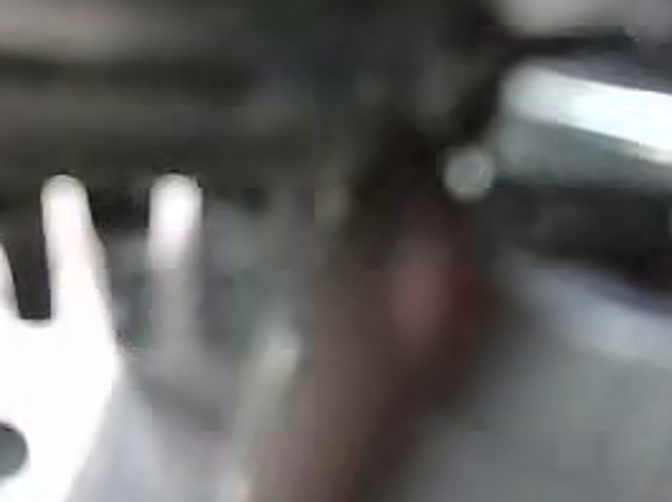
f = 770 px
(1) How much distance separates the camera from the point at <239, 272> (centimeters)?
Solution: I'd estimate 12.8 cm.
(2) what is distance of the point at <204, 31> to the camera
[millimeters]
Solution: Depth: 44 mm.
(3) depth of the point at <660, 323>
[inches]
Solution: Close to 1.7 in.
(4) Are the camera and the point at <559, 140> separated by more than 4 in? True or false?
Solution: false
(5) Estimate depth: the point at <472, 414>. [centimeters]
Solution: About 4.4 cm from the camera.
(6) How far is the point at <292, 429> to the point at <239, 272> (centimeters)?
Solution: About 7.5 cm, straight-line.
